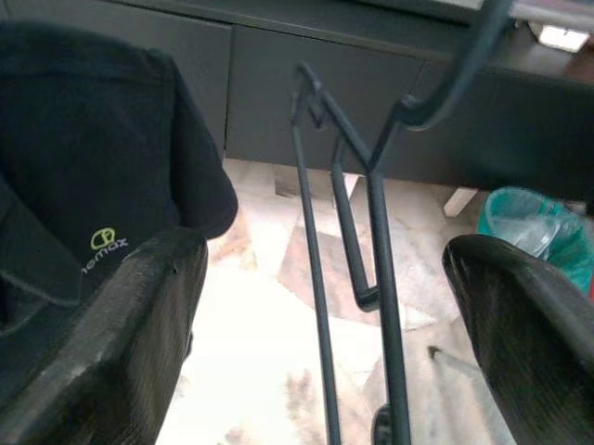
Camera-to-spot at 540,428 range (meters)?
About 0.064 meters
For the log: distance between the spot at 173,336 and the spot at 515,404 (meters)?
About 0.065 meters
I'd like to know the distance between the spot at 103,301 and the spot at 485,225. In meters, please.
About 0.951 meters
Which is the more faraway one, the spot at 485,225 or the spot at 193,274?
The spot at 485,225
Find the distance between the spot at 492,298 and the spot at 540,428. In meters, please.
About 0.023 meters
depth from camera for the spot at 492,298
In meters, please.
About 0.077 meters
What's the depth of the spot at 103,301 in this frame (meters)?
About 0.062 meters
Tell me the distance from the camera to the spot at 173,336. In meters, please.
About 0.072 meters
